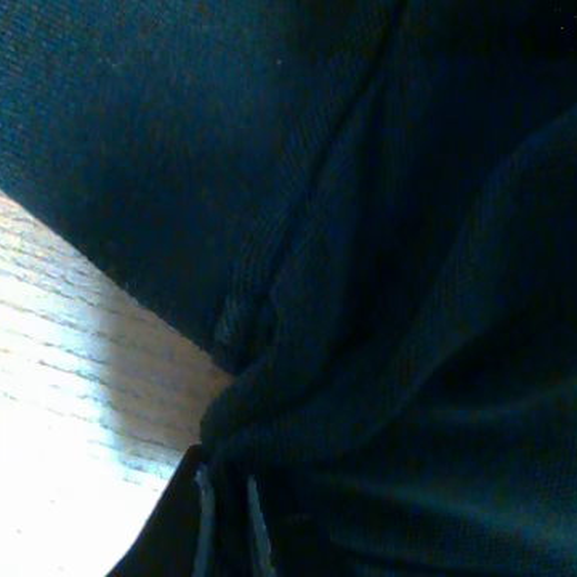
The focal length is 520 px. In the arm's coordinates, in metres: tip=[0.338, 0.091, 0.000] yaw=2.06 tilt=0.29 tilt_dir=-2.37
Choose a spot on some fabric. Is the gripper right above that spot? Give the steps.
Fabric: at (404, 191)
Spot straight below the gripper: (230, 453)
Offset right in the picture ~ 0.029 m
Offset up in the picture ~ 0.051 m
Picture right, in the arm's axes = (cos(yaw), sin(yaw)) = (cos(2.06), sin(2.06)) = (-0.470, 0.883)
Picture up, in the arm's axes = (-sin(yaw), cos(yaw)) = (-0.883, -0.470)
Move = offset right * picture right + offset up * picture up = 0.029 * (-0.470, 0.883) + 0.051 * (-0.883, -0.470) = (-0.059, 0.002) m
Target = tip + move = (0.338, 0.091) + (-0.059, 0.002) = (0.279, 0.093) m
Distance to move = sqrt((-0.059)**2 + 0.002**2) = 0.059 m
Lined up (within 0.02 m)? 0.059 >= 0.02, so no
